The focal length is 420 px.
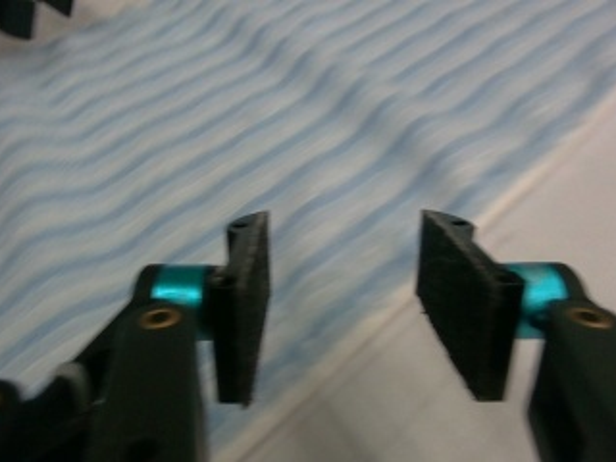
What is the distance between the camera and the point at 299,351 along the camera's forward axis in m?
0.134

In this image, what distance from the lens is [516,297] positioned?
70 mm

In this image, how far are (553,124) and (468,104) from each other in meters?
0.039

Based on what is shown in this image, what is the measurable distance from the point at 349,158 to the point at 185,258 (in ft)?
0.270

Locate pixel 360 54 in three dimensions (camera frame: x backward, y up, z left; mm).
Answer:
(-235, 99, -30)

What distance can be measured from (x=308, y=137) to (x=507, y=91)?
0.346 feet

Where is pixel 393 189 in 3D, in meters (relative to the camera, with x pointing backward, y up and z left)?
(-0.174, 0.017, -0.035)

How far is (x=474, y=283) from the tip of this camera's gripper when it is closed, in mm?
43

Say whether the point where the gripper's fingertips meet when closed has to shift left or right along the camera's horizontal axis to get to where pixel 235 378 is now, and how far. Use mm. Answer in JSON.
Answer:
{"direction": "left", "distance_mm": 20}

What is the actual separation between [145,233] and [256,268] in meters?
0.100

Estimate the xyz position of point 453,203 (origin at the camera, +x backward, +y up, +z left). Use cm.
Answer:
(-16.9, 1.1, -5.8)

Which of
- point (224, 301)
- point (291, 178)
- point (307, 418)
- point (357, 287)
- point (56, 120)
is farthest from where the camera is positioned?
point (56, 120)

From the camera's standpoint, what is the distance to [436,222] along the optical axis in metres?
0.092

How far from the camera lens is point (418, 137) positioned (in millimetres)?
193

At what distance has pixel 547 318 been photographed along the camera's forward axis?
69mm

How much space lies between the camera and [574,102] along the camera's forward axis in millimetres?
206

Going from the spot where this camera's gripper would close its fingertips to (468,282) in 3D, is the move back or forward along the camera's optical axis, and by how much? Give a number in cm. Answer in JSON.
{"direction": "back", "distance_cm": 3.5}

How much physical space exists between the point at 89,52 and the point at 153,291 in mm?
230

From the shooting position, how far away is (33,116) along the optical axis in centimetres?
20.9

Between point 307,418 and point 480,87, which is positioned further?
point 480,87

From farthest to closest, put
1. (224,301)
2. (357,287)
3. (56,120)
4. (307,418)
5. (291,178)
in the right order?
(56,120), (291,178), (357,287), (307,418), (224,301)

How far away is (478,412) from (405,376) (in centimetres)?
2.3

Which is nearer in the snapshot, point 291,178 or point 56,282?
point 56,282

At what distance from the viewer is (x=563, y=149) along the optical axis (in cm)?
18.7

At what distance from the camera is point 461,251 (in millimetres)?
81

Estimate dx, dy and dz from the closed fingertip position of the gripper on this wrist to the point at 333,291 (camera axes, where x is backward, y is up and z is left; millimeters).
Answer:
(-35, -15, -2)

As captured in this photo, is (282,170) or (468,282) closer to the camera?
(468,282)
